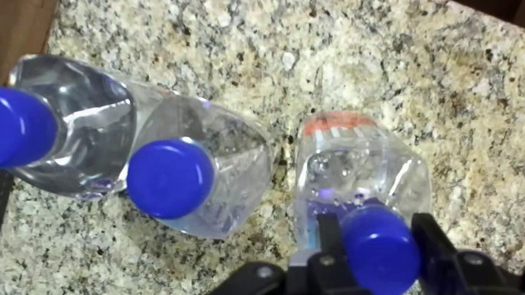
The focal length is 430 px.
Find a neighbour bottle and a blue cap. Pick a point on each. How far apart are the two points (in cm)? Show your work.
Neighbour bottle: pixel (174, 174), depth ≈ 15.0 cm
Blue cap: pixel (0, 123), depth ≈ 15.2 cm
Gap across the image ≈ 6.4 cm
Depth gap = 15.2 - 15.0 = 0.2 cm
Total distance = sqrt(gap across the image^2 + depth gap^2) = sqrt(6.4^2 + 0.2^2) = 6.4 cm
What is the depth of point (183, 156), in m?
0.147
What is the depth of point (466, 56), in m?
0.325
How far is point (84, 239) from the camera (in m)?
0.346
